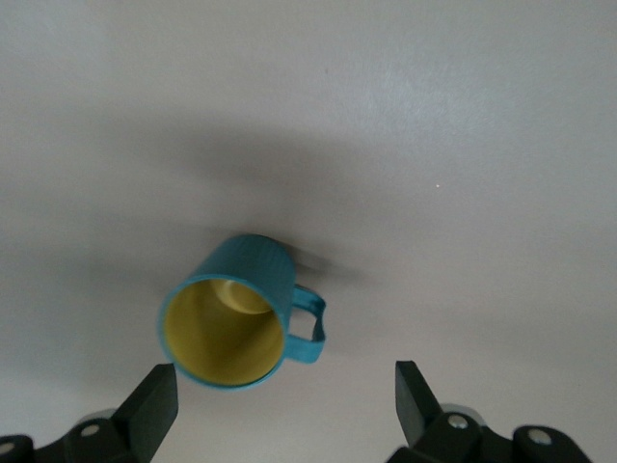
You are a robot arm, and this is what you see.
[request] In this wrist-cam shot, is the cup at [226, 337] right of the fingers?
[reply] no
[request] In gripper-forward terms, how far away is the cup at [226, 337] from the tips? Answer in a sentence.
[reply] In the pointing direction, the distance still to close between the jaws and the cup at [226, 337] is 12.7cm.
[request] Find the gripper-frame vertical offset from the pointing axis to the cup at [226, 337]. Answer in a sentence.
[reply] For the arm to point straight at the cup at [226, 337], its up/down shift in the gripper frame is 3.7cm down.
